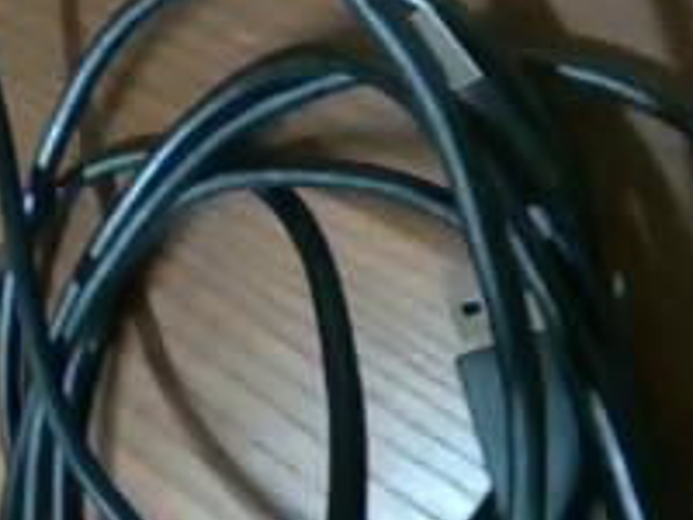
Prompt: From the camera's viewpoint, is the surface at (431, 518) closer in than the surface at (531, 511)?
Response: no

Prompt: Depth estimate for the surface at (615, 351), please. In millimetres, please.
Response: 154

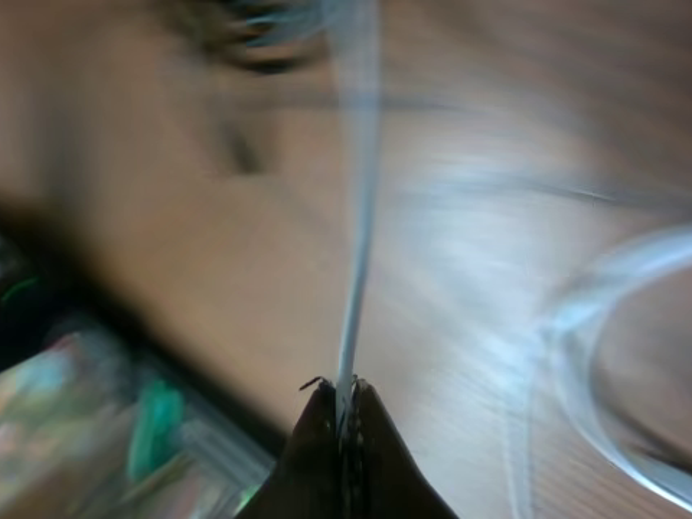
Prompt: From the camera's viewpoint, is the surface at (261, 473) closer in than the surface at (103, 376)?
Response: yes

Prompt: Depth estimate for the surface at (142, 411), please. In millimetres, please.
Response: 301

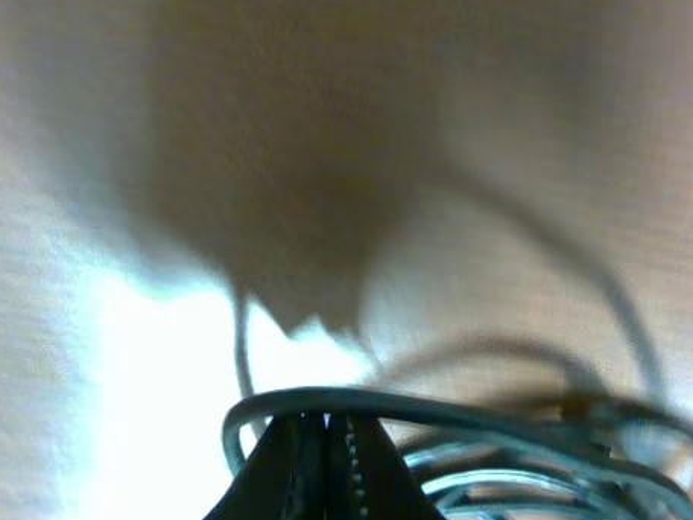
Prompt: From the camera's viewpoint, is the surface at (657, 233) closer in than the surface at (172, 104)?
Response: no

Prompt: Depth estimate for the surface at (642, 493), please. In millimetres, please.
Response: 145

